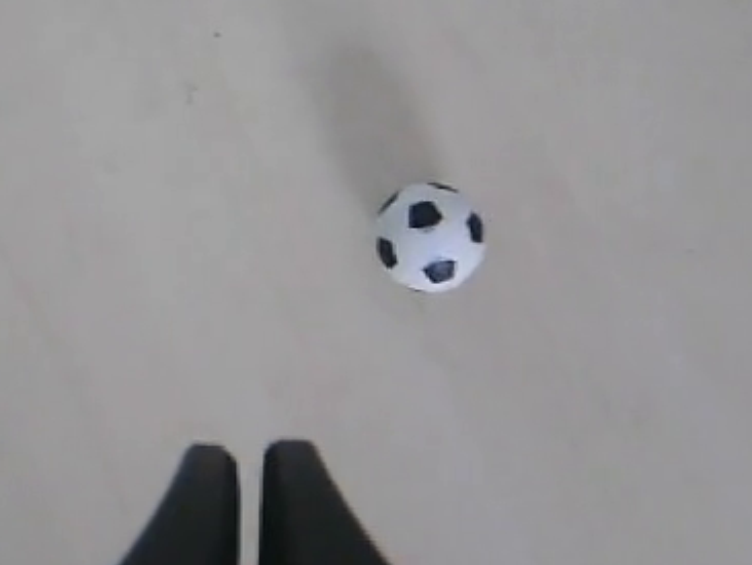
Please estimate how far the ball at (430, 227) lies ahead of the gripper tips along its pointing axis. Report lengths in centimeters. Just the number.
18.8
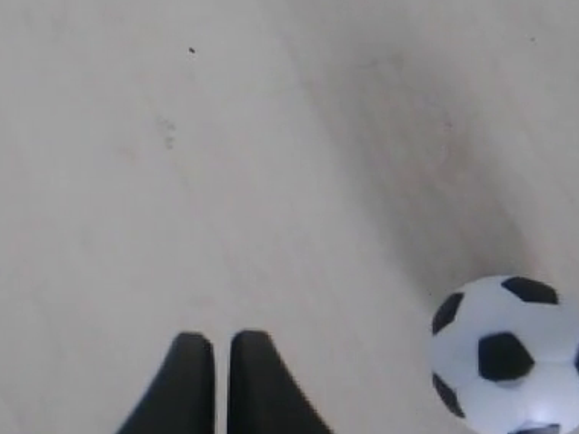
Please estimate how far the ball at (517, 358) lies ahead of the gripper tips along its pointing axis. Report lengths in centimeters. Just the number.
2.2
